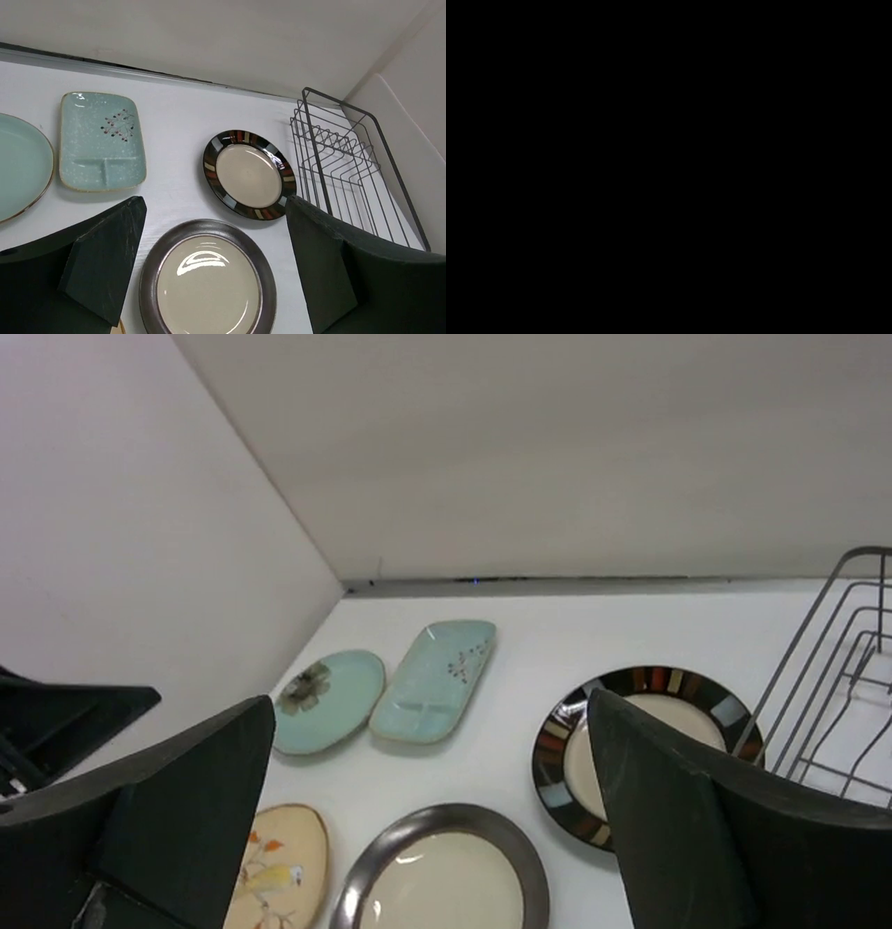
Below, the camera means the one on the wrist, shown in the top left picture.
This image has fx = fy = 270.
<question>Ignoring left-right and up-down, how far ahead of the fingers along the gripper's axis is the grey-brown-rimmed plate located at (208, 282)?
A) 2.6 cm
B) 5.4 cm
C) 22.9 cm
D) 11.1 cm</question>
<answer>B</answer>
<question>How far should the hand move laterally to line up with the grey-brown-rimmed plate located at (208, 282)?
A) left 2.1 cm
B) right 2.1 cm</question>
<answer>A</answer>
